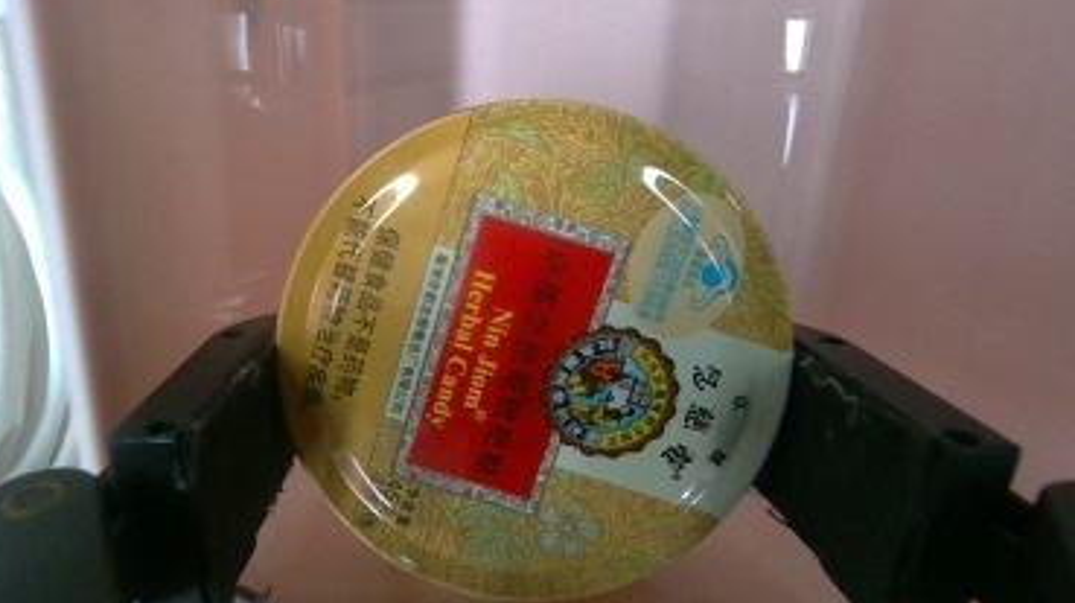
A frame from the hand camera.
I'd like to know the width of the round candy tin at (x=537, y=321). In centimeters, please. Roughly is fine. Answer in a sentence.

The breadth of the round candy tin at (x=537, y=321) is about 7 centimeters.

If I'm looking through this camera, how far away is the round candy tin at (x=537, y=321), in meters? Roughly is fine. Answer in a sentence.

Measured from the camera, the round candy tin at (x=537, y=321) is 0.08 meters away.

